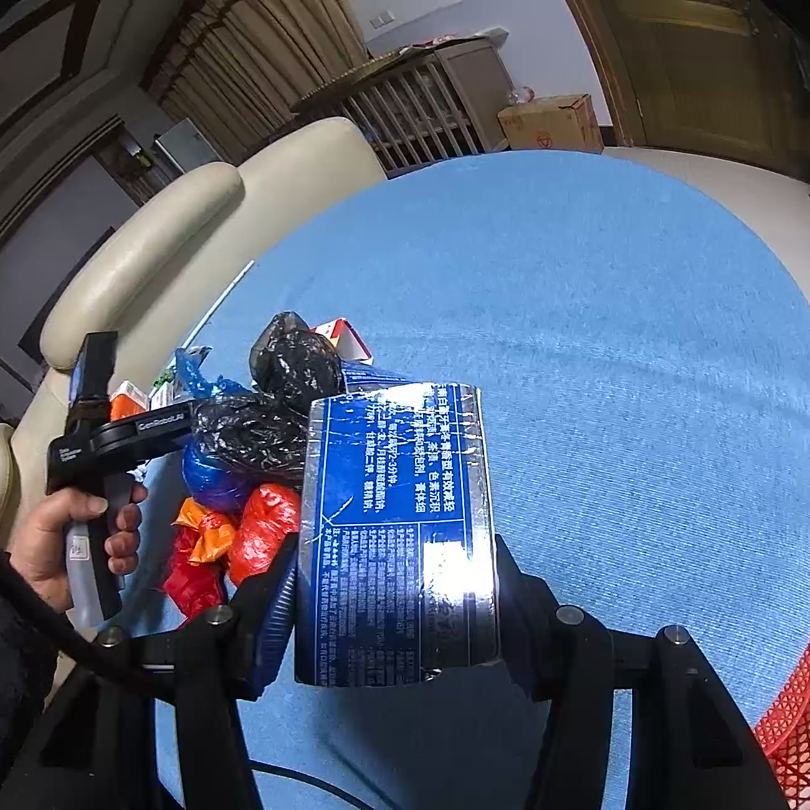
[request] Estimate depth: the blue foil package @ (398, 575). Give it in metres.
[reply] 0.095 m
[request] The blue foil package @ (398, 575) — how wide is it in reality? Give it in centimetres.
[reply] 5.3 cm
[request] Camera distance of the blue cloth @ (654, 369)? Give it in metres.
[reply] 0.185 m
